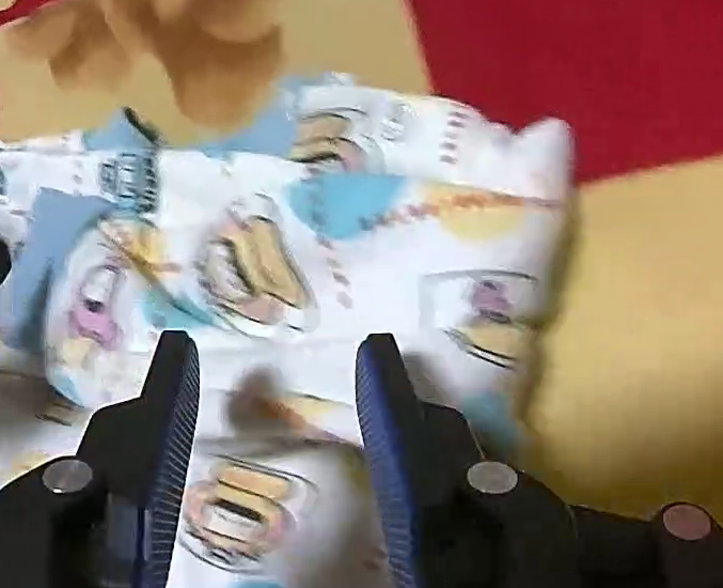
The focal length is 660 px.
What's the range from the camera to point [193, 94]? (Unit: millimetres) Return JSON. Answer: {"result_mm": 254}
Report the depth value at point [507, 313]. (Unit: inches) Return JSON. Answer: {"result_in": 6.0}
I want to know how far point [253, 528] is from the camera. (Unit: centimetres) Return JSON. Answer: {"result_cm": 17.0}
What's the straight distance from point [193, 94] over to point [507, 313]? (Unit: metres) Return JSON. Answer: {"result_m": 0.169}
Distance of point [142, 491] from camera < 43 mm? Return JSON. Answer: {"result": false}
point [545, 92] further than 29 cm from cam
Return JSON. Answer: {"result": false}
